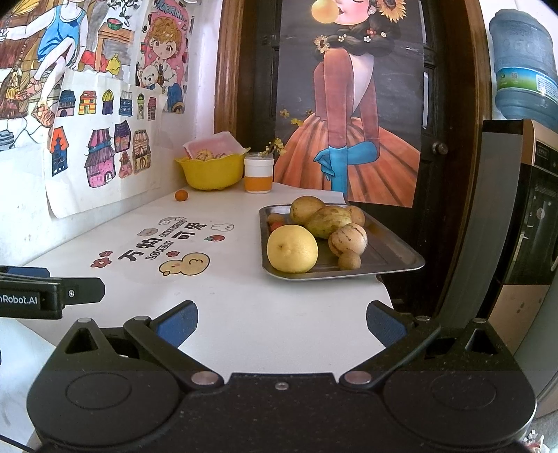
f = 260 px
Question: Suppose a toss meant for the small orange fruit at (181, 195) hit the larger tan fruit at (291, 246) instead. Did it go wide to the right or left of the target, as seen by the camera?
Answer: right

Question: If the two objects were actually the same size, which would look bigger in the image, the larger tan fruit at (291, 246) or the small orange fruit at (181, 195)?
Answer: the larger tan fruit

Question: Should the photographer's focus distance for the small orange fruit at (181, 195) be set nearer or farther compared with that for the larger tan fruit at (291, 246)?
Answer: farther

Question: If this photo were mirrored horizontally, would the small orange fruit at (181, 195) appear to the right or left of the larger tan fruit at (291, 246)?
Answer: right

